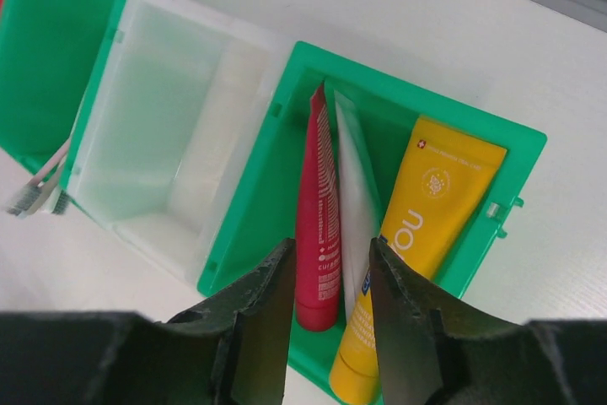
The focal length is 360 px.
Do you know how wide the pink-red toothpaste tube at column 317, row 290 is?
2.3 centimeters.
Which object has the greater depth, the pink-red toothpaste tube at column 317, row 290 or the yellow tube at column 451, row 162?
The pink-red toothpaste tube.
